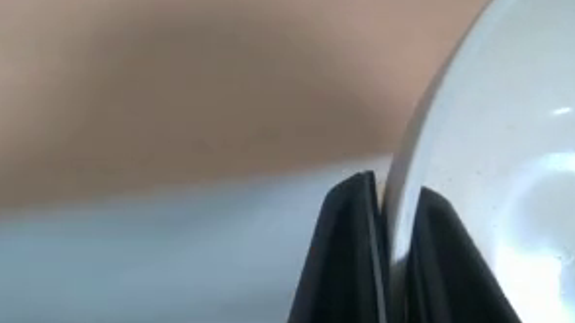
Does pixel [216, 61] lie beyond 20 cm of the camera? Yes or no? yes
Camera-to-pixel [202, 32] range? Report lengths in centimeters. 32.3
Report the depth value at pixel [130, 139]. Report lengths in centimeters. 30.2
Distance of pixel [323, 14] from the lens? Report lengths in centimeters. 32.6
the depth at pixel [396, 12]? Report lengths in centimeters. 32.7
